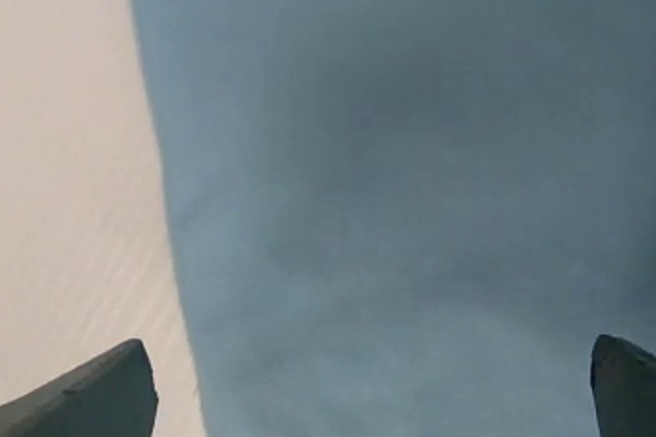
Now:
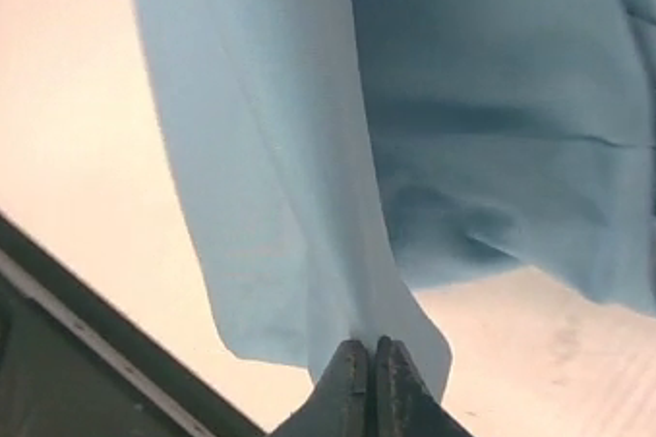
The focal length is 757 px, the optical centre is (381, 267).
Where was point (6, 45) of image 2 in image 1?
out of view
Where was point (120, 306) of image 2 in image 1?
out of view
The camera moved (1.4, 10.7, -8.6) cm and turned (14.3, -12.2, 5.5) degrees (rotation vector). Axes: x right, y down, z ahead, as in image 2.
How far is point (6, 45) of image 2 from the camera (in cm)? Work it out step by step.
In image 1: out of view, so can't triangulate
Estimated depth: about 38.8 cm
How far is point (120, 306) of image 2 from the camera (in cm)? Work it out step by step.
In image 1: out of view, so can't triangulate
Estimated depth: about 37.4 cm
